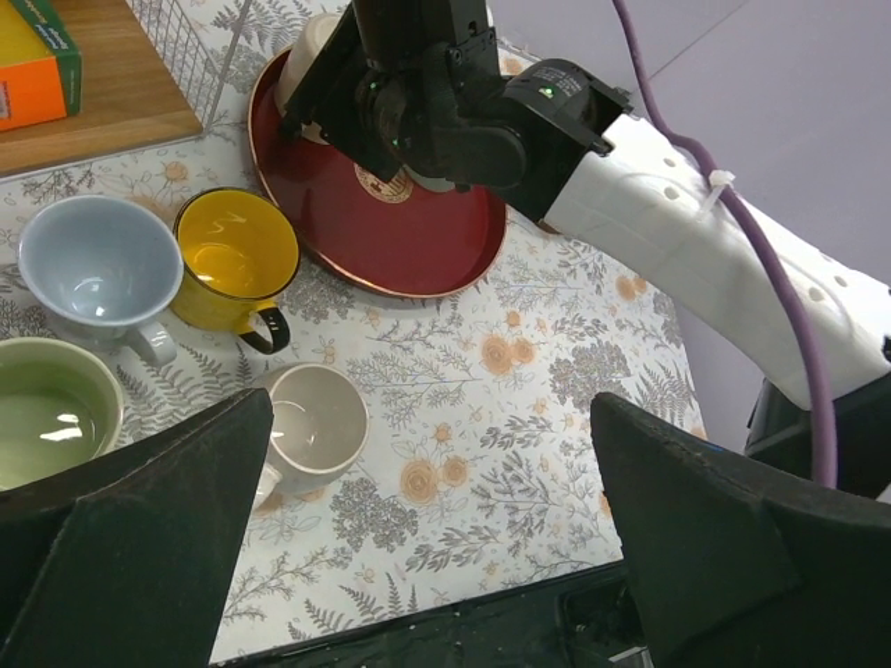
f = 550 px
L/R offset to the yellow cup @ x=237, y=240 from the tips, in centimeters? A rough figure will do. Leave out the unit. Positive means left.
+16
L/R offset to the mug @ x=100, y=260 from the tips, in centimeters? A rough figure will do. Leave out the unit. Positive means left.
+23
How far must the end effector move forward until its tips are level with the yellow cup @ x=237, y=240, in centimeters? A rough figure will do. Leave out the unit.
26
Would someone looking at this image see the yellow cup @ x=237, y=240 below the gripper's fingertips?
no
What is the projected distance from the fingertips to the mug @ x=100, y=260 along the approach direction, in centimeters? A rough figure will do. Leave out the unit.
19
